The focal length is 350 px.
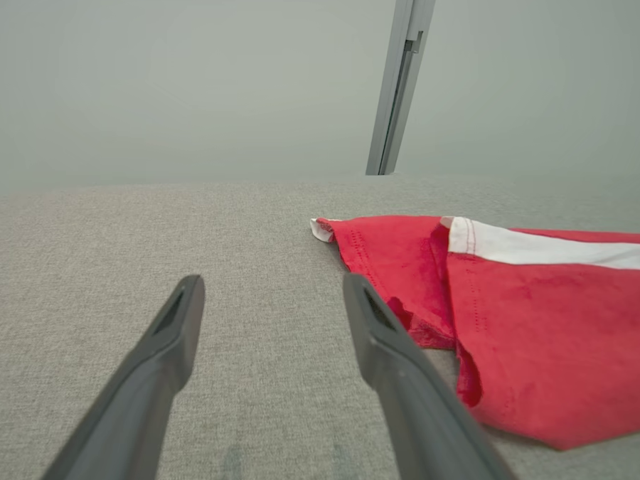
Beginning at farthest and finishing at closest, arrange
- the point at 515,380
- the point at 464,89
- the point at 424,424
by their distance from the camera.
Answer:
the point at 464,89, the point at 515,380, the point at 424,424

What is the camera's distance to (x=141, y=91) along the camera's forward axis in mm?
585

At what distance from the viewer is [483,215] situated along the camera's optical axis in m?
0.348

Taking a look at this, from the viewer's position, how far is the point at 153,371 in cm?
6.8

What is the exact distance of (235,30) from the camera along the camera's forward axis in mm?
571

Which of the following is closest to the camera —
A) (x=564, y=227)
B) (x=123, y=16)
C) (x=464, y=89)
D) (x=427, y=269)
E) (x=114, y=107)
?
(x=427, y=269)

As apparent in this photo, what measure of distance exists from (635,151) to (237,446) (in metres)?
1.096

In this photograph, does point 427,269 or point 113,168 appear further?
point 113,168

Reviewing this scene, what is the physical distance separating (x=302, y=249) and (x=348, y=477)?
164 millimetres

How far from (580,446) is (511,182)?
0.339 metres

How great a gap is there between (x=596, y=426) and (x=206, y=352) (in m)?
0.196

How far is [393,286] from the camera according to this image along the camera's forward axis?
0.237 meters

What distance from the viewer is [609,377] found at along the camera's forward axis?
0.176 metres

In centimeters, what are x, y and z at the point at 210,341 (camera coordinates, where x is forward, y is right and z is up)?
(19.6, -6.4, -6.0)

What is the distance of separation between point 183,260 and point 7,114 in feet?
1.909

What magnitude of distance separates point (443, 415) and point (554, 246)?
0.223 metres

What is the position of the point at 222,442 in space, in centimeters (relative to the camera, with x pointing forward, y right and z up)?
(15.2, -4.5, -9.4)

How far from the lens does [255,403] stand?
16.9 centimetres

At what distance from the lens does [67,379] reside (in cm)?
16.9

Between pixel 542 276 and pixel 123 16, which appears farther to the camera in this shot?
pixel 123 16

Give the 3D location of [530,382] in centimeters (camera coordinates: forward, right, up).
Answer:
(17.3, 10.1, -6.9)

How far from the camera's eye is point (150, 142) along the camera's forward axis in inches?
25.01
